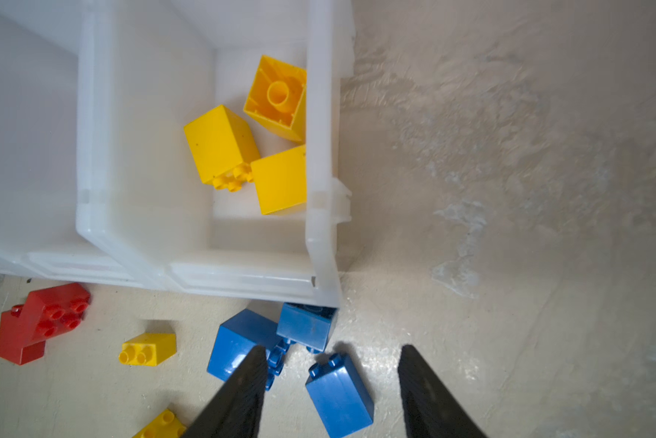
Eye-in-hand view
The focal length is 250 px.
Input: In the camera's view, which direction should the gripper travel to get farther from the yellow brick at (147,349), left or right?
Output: Right
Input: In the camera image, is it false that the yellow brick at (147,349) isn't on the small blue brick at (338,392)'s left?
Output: Yes
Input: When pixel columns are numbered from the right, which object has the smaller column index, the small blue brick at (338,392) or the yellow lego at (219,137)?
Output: The small blue brick
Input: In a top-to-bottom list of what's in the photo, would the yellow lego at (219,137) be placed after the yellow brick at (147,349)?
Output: No
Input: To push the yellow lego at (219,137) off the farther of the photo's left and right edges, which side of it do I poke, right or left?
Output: Left
